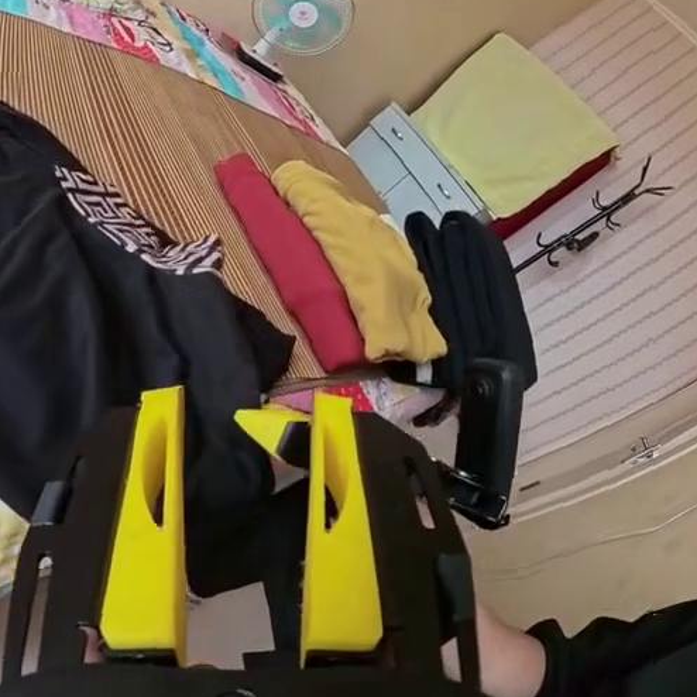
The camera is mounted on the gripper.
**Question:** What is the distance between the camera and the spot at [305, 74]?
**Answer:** 182.1 cm

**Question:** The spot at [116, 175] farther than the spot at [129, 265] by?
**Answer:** 9.7 cm

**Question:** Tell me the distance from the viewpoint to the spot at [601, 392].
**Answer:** 227.8 cm

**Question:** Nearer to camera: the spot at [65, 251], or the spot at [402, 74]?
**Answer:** the spot at [65, 251]

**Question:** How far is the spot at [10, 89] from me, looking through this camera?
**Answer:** 32.8 cm

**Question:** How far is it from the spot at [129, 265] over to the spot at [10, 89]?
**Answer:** 36.3 cm

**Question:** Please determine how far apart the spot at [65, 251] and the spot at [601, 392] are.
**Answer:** 274.3 cm

